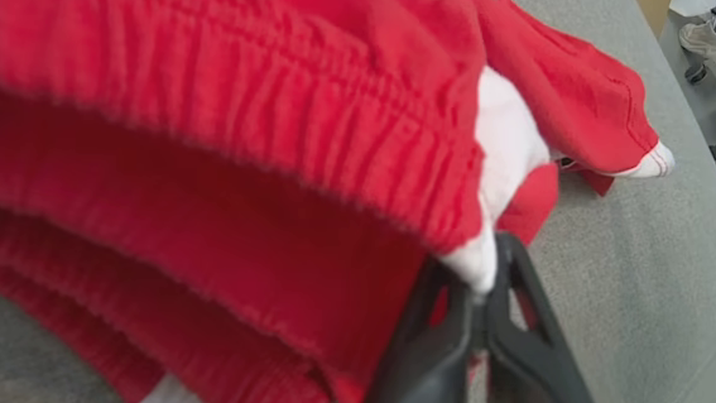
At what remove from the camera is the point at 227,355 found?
0.426 feet

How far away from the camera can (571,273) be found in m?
0.260

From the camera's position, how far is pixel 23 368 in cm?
12.2

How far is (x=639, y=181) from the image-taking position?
34.5 centimetres

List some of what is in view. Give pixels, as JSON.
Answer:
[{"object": "garment", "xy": [155, 99]}]
